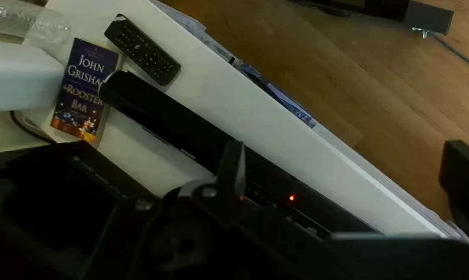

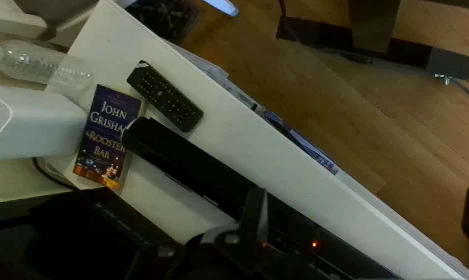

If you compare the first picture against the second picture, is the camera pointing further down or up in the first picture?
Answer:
Down
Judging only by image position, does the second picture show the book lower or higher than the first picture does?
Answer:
Lower
